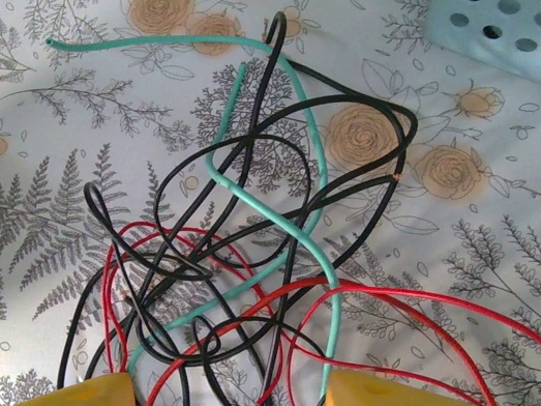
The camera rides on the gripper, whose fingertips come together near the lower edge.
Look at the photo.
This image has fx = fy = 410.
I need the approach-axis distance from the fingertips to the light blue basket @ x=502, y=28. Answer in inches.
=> 4.8
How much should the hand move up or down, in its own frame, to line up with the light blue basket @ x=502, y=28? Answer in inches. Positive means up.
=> 3.2
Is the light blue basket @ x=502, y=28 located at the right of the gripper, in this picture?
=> Yes
